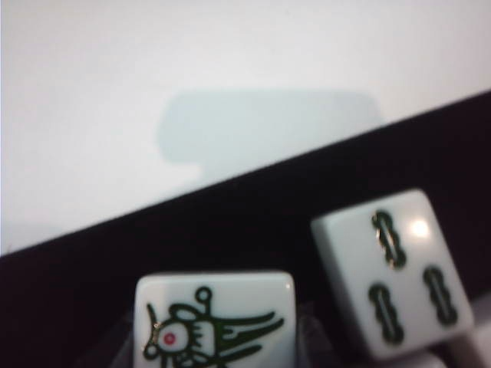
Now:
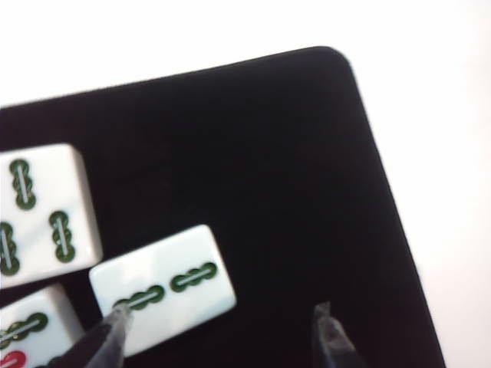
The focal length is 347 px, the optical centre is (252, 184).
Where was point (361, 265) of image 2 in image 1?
out of view
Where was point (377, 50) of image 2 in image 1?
out of view
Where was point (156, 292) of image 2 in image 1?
out of view
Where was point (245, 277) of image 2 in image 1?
out of view
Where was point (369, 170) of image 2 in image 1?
out of view
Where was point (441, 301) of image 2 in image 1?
out of view
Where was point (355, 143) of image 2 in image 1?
out of view
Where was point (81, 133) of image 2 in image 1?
[389, 173]
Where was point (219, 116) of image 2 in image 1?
out of view
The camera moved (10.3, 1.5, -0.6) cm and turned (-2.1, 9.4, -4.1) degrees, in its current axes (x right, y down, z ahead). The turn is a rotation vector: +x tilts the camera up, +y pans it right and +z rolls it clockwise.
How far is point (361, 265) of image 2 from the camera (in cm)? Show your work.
In image 1: out of view, so can't triangulate
Depth by eye ~ 16.8 cm
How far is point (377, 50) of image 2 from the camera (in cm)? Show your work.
In image 1: out of view, so can't triangulate
Depth by eye ~ 18.9 cm
